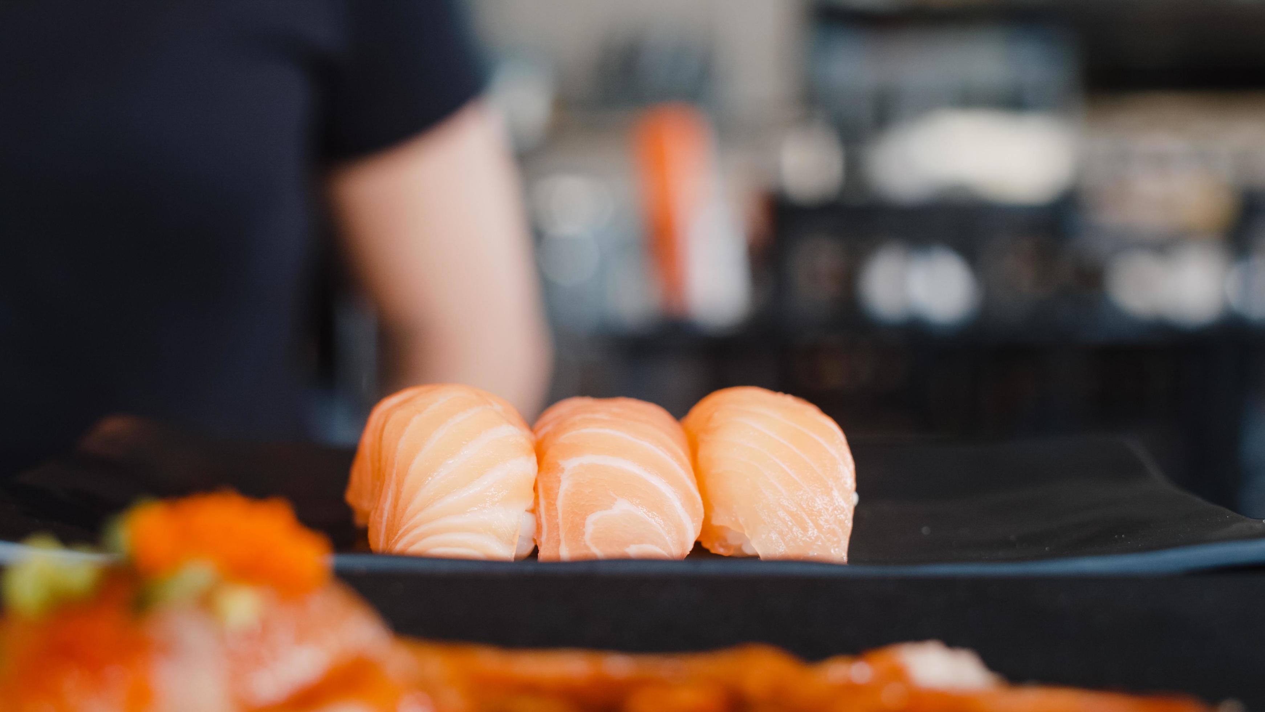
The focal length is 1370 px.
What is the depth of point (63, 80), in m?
0.398
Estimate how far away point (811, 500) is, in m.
0.293
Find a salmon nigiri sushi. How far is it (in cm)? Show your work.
Location: (446, 474)
Opposite edges: (360, 446), (532, 505)
Size in the image = sqrt((532 - 360)**2 + (505 - 446)**2) = 182 px
Physical size ~ 3.8 cm
Distance = focal length * physical size / size in the image = 1370 * 3.8 / 182 = 28.6 cm
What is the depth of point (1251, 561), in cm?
24.4
